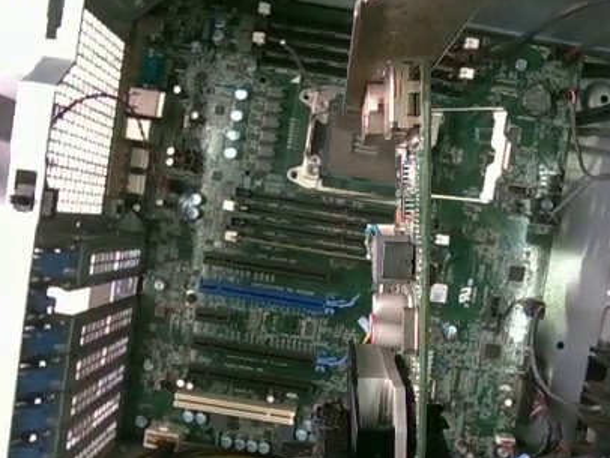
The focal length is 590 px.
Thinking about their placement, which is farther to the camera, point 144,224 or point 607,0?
point 144,224

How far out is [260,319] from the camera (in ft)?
1.394

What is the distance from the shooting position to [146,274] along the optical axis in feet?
1.413

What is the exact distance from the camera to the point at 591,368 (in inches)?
14.48

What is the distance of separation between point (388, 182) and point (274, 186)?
3.18 inches

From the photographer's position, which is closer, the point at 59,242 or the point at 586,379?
the point at 59,242

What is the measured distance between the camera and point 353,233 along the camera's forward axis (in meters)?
0.419

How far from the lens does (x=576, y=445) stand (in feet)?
1.211

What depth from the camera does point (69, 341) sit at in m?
0.323

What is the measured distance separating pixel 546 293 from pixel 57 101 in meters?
0.340

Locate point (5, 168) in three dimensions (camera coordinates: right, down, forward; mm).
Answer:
(-220, -44, 452)

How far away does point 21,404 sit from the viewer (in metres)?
0.307

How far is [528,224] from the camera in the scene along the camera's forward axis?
0.414 metres

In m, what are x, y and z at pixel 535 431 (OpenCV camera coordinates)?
(0.168, 0.148, 0.413)

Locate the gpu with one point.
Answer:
(416, 265)

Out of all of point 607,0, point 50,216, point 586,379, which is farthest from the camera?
point 586,379

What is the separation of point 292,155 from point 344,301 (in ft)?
0.359

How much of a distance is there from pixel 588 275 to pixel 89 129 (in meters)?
0.355
